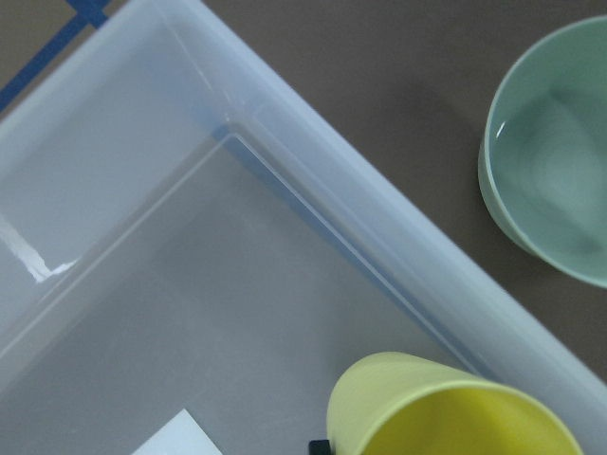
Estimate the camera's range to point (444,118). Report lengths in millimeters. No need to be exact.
234 millimeters

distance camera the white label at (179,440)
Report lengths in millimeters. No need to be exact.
226 millimeters

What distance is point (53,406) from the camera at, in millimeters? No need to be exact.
232 millimeters

